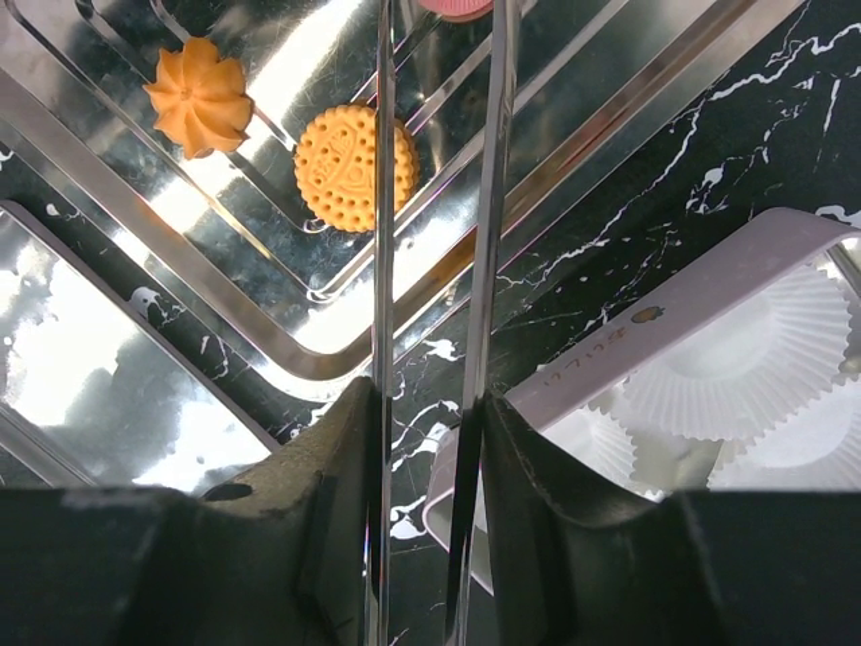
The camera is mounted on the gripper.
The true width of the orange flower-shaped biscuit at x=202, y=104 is 0.04 meters.
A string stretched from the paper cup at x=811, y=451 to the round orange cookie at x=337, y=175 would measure 0.24 meters.
